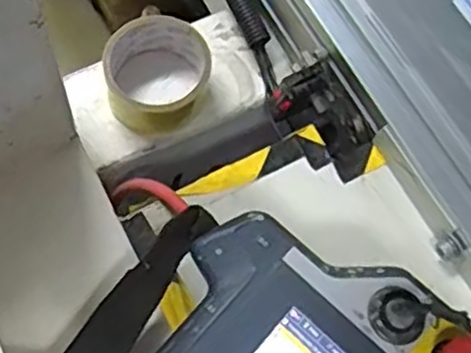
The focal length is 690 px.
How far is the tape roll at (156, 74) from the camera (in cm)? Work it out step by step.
Edges: (154, 14), (154, 134)
True span ≈ 10.0 cm
Apparent span = 134 - 14 = 120 px
Distance = focal length * true span / apparent span = 690 * 10.0 / 120 = 57.5 cm
